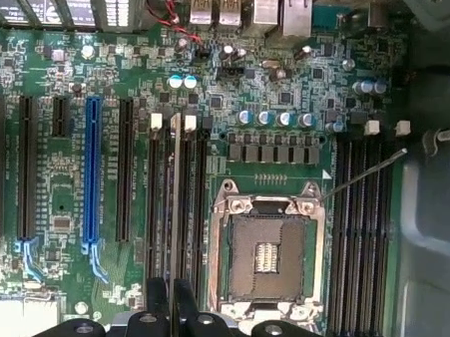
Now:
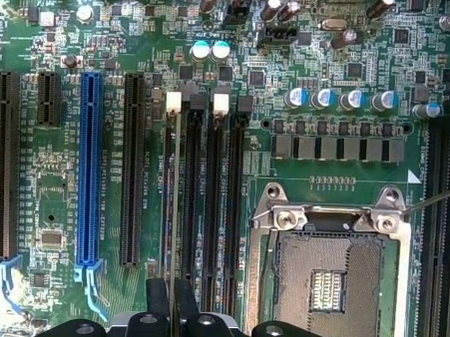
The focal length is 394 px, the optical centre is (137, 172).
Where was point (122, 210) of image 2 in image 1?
[117, 201]
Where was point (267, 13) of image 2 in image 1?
[223, 55]
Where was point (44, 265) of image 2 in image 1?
[56, 244]
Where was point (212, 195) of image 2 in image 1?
[183, 189]
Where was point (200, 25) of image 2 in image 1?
[174, 62]
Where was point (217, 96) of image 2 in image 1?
[187, 117]
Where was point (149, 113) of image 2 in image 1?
[136, 127]
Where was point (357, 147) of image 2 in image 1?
[287, 153]
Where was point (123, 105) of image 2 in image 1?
[117, 121]
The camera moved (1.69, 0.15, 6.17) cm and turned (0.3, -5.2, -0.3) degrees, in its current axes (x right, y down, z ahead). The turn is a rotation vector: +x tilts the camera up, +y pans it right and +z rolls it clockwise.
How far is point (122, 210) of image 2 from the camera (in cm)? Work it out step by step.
In image 1: (117, 201)
Lens distortion: small
With the camera's turn undone = (117, 201) rotated by (-0.3, 5.2, 0.3) degrees = (153, 203)
Disparity in x = 153 - 122 = 31 px
Pixels from centre = 153 - 137 = 16 px
Depth = (focal length * move right - pixels from centre * move ahead) / disparity = (394 * 1.69 - 16 * 6.17) / 31 = (665.86 - 98.72) / 31 = 567.14 / 31 = 18.3 cm
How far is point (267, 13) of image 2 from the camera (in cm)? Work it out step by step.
In image 1: (223, 55)
Lens distortion: small
With the camera's turn undone = (223, 55) rotated by (-0.3, 5.2, 0.3) degrees = (262, 55)
Disparity in y = 55 - 13 = 42 px
Pixels from centre = 55 - 172 = -117 px
Depth = (focal length * move down - pixels from centre * move ahead) / disparity = (394 * 0.15 - (-117) * 6.17) / 42 = (59.1 - (-721.89)) / 42 = 780.99 / 42 = 18.6 cm
